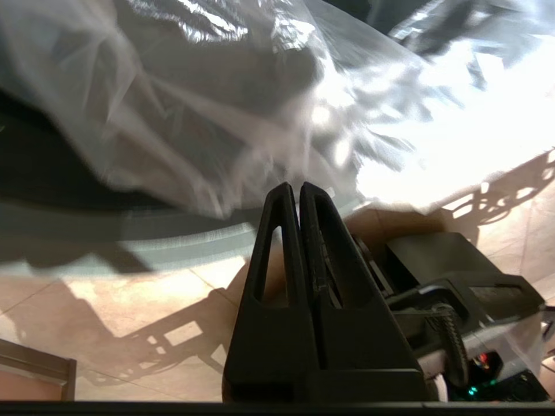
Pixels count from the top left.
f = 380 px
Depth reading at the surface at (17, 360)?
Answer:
58.4 centimeters.
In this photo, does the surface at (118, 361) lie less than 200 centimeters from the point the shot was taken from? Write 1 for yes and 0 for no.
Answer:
1
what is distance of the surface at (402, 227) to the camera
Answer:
74.2 centimeters.
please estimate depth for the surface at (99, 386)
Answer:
74.5 centimeters.
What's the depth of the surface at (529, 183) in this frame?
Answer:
80.4 centimeters.
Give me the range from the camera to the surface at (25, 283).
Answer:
51.8 centimeters.
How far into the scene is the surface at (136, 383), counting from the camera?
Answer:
78.6 centimeters.
